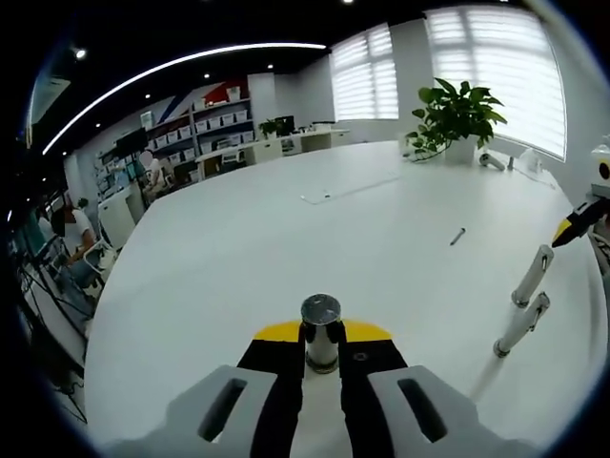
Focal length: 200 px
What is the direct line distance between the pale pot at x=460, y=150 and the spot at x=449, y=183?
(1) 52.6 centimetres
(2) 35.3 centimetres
2
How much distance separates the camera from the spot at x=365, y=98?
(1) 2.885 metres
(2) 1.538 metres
1
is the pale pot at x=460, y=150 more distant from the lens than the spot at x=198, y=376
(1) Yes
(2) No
1
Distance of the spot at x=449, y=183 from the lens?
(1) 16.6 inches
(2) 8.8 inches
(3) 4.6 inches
1
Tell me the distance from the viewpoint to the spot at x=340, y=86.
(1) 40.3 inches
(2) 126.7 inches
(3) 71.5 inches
2
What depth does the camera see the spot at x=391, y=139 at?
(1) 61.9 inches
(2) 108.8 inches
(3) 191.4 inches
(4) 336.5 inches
2
